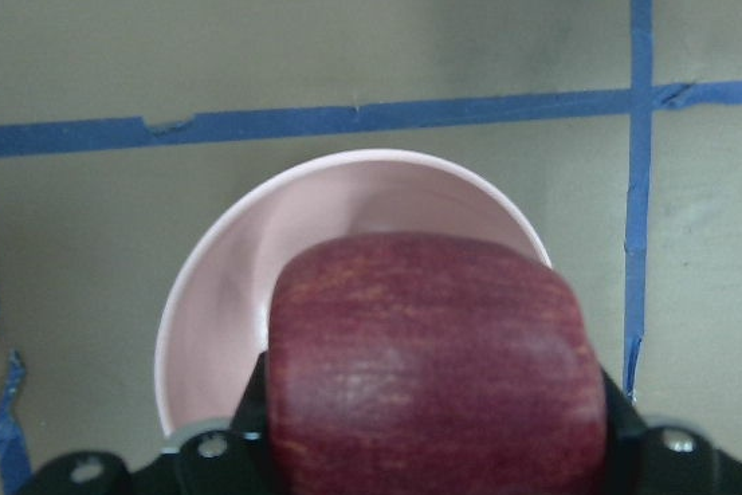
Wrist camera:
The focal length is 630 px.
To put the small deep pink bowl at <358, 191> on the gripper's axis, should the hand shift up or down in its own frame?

Up

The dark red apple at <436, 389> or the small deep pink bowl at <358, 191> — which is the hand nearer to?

The dark red apple

